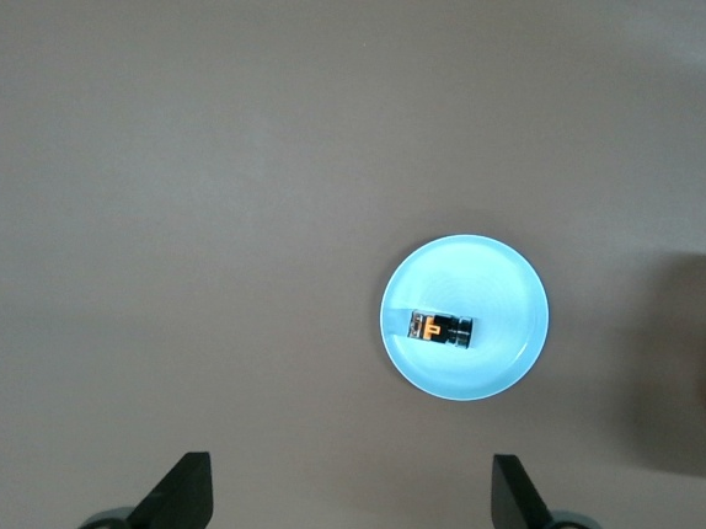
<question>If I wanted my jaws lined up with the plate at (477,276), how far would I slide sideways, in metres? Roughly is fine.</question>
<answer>0.12m to the right</answer>
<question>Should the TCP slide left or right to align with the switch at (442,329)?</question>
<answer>right</answer>
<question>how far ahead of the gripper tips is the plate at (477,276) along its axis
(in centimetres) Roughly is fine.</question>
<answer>around 38cm</answer>
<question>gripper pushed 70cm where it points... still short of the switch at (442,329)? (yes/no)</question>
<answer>no</answer>
